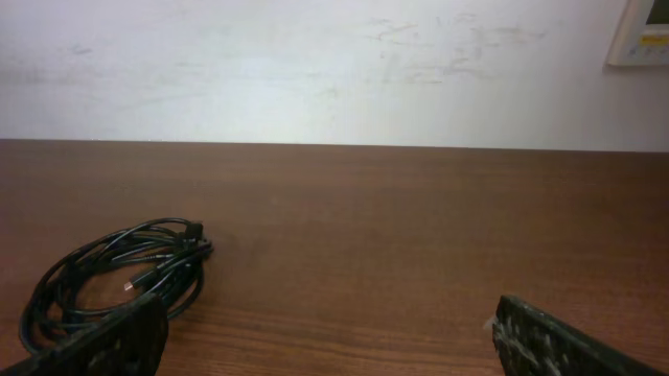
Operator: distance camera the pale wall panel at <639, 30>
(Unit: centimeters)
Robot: 47.9 cm
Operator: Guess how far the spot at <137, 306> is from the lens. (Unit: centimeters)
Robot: 8.2 cm
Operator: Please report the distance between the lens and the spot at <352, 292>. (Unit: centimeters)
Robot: 32.1 cm
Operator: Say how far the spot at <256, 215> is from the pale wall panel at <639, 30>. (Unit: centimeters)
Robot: 59.6 cm
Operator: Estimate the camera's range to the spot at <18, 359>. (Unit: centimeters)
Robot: 27.1 cm
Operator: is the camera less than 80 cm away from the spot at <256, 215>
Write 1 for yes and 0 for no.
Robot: 1
